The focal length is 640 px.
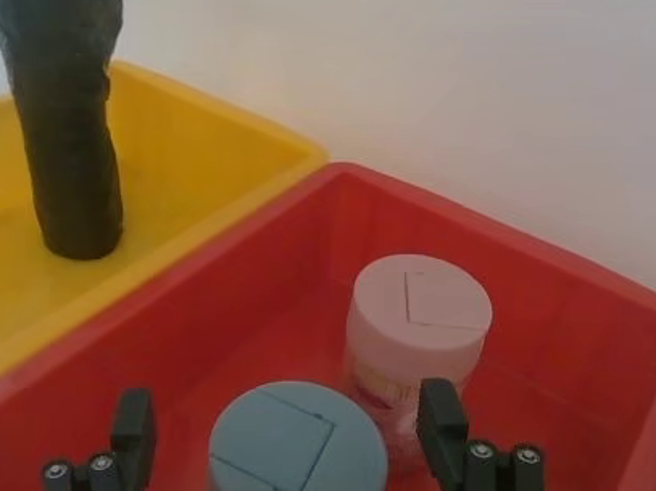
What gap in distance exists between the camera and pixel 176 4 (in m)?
0.437

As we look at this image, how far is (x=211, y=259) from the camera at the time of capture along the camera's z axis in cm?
26.6

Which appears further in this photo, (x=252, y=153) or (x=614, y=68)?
(x=252, y=153)

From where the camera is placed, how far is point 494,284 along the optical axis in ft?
1.004

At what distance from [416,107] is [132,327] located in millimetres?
215

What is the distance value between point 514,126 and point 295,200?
0.125 metres

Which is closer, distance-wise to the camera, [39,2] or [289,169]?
[39,2]

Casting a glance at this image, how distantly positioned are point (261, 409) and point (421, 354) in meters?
0.064

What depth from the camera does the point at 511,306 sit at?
0.305 meters

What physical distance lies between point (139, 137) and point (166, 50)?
0.272 ft

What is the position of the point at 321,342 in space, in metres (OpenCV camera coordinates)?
(-0.004, 0.050, 0.328)

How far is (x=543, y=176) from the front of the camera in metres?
0.347

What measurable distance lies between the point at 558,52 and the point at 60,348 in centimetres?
26.2

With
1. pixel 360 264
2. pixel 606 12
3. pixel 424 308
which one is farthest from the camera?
pixel 360 264

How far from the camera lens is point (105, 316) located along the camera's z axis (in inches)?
9.06

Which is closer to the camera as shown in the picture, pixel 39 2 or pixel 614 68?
pixel 39 2

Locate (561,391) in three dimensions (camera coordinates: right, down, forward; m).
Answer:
(0.109, 0.069, 0.309)

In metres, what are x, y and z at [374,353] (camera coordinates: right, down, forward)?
(0.016, 0.039, 0.230)

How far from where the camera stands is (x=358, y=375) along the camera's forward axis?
9.62 inches

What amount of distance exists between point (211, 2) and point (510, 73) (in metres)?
0.204

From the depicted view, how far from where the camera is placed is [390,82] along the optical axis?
37.4 centimetres

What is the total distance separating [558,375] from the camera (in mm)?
306

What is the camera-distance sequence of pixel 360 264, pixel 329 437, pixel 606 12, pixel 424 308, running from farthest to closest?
pixel 360 264, pixel 606 12, pixel 424 308, pixel 329 437
